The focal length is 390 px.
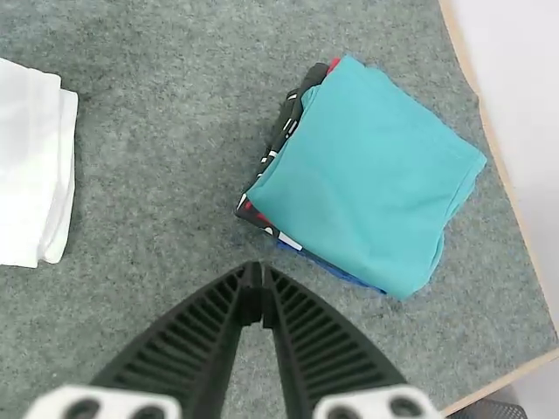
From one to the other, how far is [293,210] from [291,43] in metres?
0.202

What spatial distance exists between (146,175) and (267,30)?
0.629 ft

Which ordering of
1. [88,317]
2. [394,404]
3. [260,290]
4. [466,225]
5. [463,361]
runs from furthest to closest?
[466,225], [463,361], [88,317], [260,290], [394,404]

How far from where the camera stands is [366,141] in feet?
1.027

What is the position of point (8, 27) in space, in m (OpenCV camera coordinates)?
(-0.215, -0.141, 0.300)

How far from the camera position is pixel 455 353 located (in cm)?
38.7

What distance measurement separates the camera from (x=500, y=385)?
398 millimetres

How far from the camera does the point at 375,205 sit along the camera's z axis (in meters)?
0.298

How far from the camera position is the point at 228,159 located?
0.343 metres

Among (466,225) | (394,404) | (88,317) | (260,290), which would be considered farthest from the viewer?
(466,225)

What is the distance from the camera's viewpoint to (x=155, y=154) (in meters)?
0.321

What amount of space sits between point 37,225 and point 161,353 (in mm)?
227

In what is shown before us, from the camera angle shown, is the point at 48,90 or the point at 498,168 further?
the point at 498,168

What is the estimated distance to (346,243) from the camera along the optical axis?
0.286 metres

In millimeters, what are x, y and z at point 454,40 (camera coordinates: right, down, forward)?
(205, -209, 487)

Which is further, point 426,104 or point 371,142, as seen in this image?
point 426,104

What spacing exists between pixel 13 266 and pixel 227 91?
0.217m

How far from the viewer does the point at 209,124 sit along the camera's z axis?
34.4cm

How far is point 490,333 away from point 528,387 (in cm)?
8.8

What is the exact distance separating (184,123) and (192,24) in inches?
3.86

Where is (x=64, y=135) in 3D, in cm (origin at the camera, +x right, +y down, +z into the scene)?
(-16.4, -5.4, 28.9)

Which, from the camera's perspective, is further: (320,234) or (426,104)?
(426,104)

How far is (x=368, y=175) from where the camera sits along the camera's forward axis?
0.999 ft
